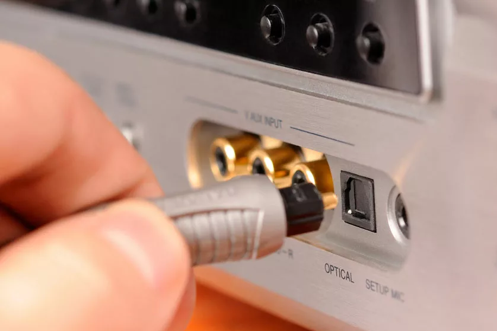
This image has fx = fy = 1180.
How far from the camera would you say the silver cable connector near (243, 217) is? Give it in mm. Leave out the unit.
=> 178
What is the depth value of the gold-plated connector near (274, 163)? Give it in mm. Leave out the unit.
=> 221
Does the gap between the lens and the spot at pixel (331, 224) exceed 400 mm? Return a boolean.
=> false
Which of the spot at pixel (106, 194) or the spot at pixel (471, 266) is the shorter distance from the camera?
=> spot at pixel (471, 266)
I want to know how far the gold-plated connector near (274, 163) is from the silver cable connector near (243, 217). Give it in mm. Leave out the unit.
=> 44
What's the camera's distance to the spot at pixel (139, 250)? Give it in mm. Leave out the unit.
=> 166
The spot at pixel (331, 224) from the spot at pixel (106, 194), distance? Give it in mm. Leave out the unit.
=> 41
